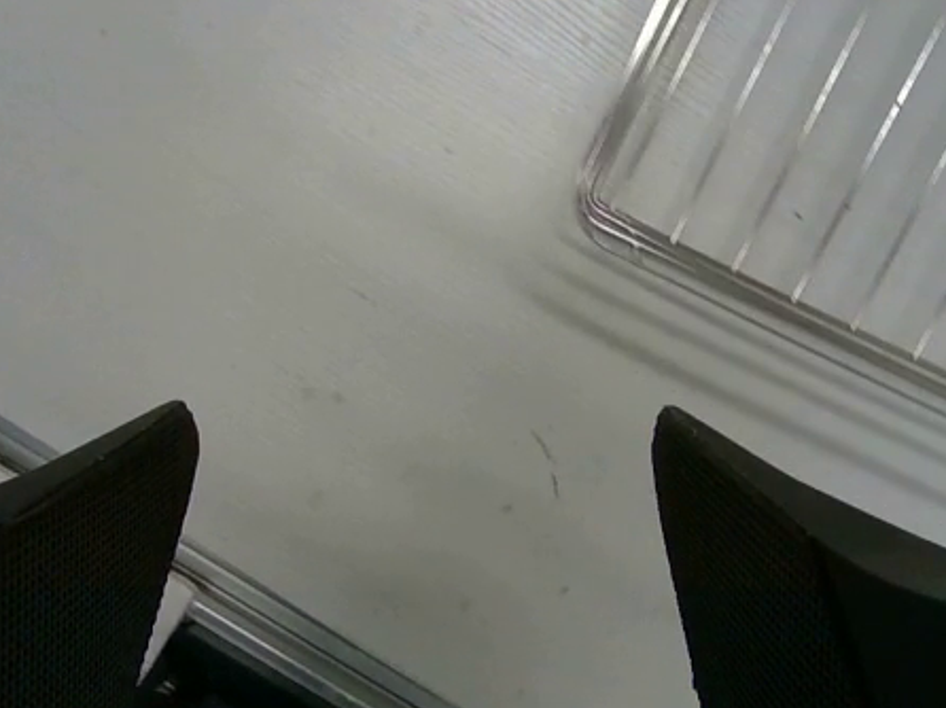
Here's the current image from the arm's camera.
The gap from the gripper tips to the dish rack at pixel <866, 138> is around thirty-two centimetres.
